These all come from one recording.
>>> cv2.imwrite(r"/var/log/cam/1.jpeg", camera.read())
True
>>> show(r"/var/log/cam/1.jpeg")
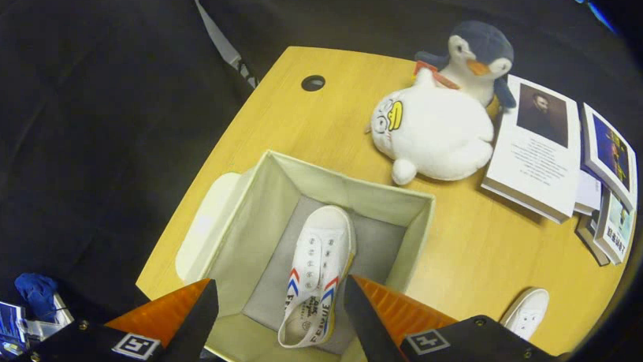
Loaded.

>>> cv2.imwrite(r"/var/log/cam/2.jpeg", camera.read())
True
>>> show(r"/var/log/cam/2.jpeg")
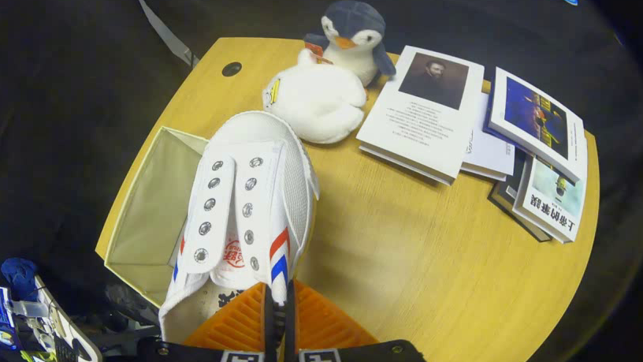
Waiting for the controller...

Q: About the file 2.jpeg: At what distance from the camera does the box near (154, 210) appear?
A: Looks like 370 mm.
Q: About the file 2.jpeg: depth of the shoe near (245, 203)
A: The depth is 146 mm.
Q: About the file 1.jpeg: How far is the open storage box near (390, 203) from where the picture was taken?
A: The camera is 297 mm from the open storage box near (390, 203).
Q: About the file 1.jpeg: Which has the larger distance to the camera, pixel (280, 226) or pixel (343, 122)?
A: That would be pixel (343, 122).
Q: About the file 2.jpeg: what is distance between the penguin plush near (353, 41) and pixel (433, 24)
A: Close to 281 mm.
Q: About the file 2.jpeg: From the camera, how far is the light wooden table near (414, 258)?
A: The depth is 386 mm.
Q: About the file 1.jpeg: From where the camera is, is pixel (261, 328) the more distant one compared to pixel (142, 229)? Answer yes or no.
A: no
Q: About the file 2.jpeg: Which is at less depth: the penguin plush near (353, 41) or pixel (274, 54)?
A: Should be the penguin plush near (353, 41).
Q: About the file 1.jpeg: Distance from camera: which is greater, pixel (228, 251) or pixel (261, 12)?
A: The farther one is pixel (261, 12).
